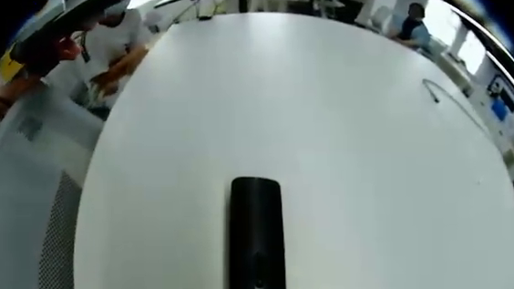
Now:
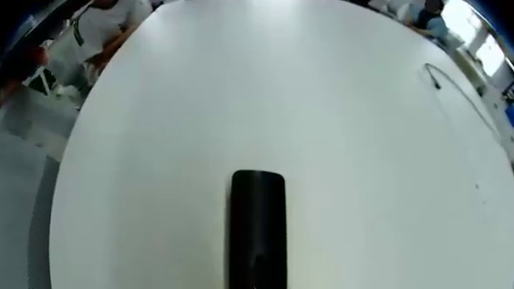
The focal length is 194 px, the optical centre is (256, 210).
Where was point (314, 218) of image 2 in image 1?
[378, 220]
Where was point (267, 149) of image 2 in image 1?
[333, 165]
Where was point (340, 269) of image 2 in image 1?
[401, 259]
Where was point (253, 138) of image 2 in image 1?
[319, 154]
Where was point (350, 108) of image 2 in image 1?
[382, 129]
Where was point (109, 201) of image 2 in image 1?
[168, 216]
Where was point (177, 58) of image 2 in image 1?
[217, 76]
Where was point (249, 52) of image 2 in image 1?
[288, 75]
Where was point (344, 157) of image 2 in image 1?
[387, 169]
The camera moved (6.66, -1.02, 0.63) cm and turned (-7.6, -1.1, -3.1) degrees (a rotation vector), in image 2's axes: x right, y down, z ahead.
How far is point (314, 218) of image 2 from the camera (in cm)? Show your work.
Match in image 1: (378, 220)
Lens distortion: too large to triangulate
Depth ≈ 13.6 cm
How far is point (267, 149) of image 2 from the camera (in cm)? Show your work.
Match in image 1: (333, 165)
Lens distortion: too large to triangulate
Depth ≈ 14.7 cm
